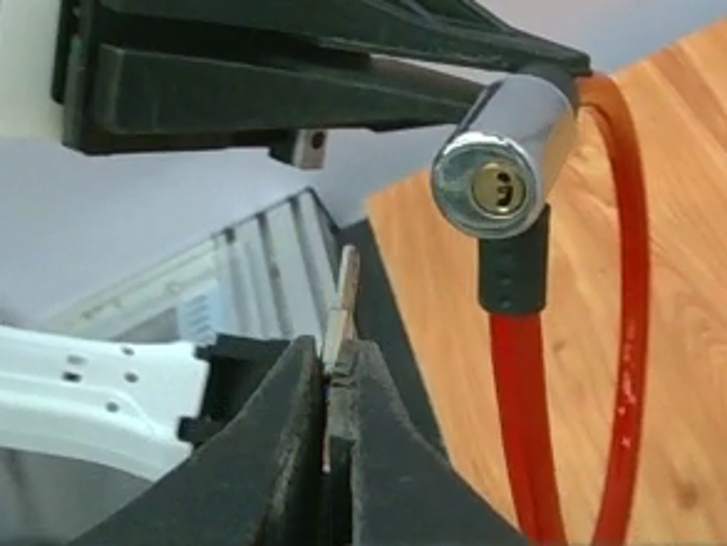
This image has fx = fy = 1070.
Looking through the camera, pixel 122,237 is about 86.5 cm away.
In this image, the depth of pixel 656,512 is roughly 56.9 cm.
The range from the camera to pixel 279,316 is 79.1 cm.
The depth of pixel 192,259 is 87.5 cm.
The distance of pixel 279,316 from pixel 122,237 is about 16.4 cm.
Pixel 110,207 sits 84.4 cm from the camera.
